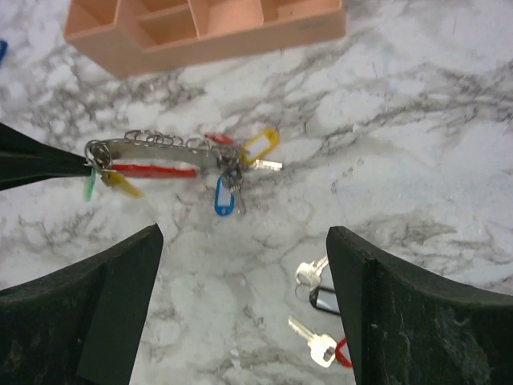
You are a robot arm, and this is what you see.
How far away along the pointing direction is the peach file organiser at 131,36 from the gripper fingertips? (Unit: millimeters) Digits only. -> 302
Looking at this frame, should the TCP go left to align with the red tag at 342,356? True or false? -> false
The silver key at 307,276: how far in front of the fingers, along the direction the hand points? (Unit: millimeters) Digits only. -> 49
Does the silver key at 307,276 sit on the left-hand side of the gripper in this picture? True or false? -> false
Does the peach file organiser lie on the left-hand or right-hand side of the gripper? -> left
